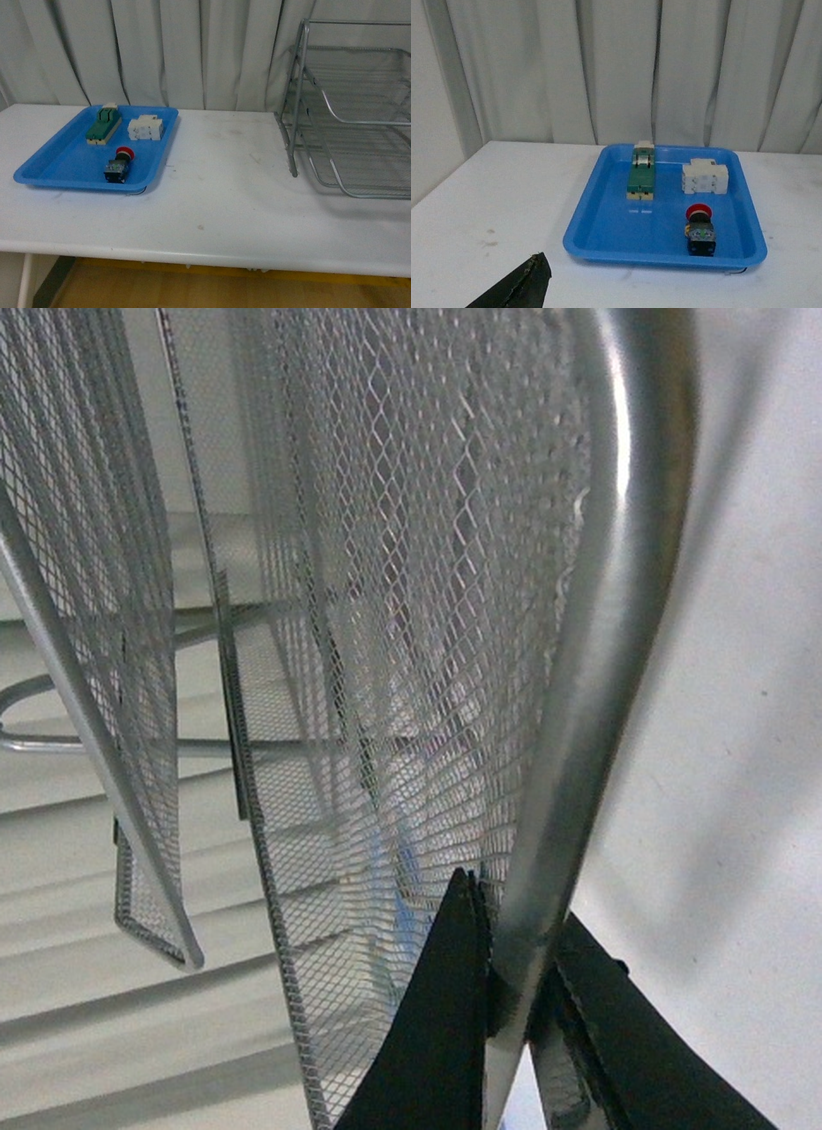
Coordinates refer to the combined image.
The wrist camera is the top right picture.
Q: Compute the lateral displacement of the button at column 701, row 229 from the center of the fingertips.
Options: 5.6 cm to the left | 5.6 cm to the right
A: 5.6 cm to the right
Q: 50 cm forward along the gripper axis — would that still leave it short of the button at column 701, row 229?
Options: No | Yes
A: No
